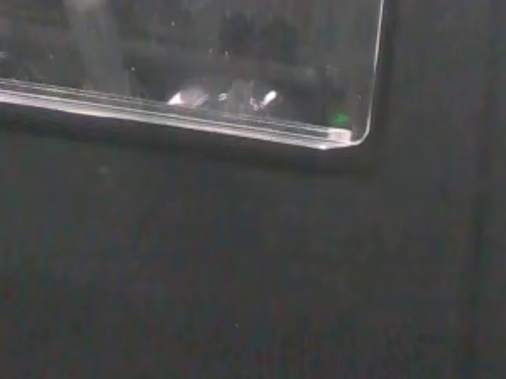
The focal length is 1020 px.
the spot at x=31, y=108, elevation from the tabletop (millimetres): 0
